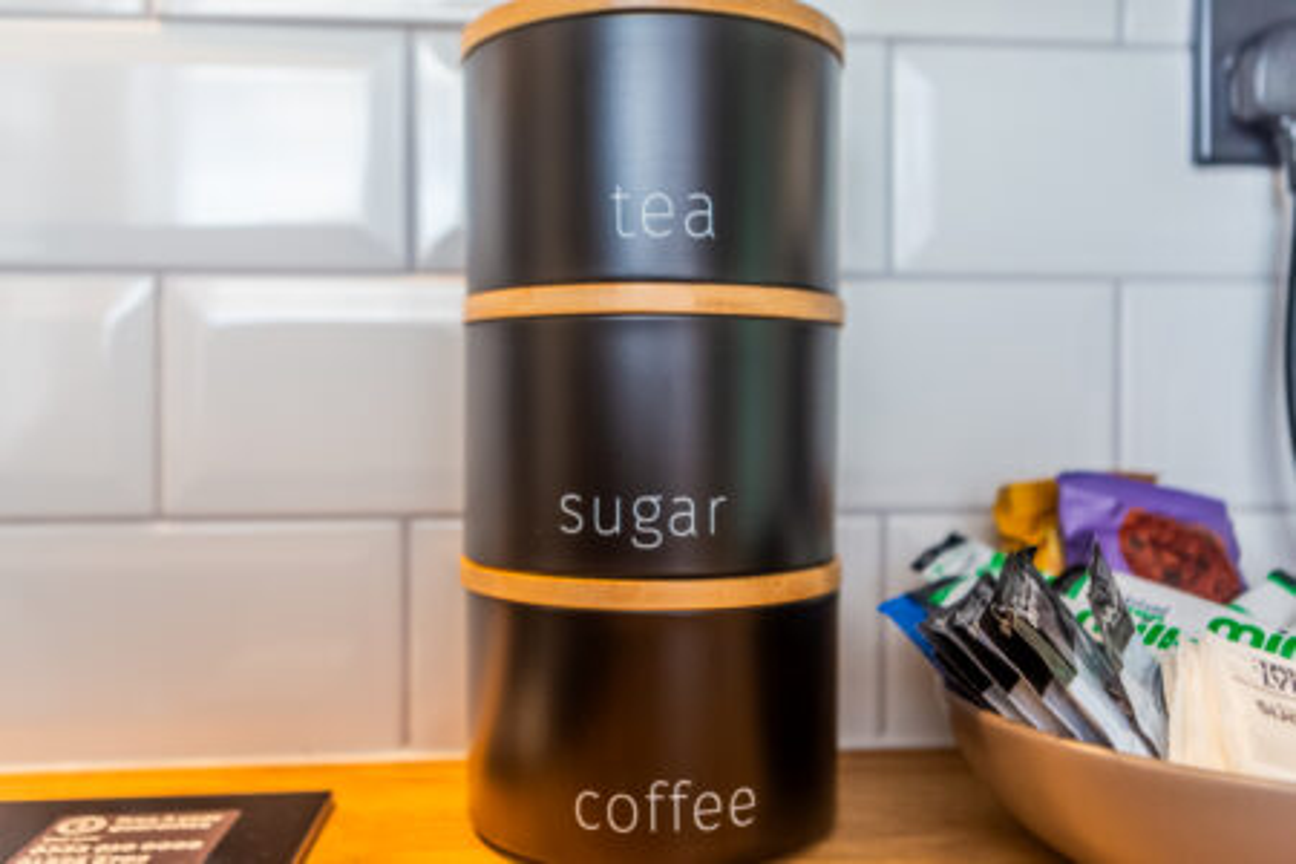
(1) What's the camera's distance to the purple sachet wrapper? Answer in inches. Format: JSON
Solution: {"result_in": 19.9}
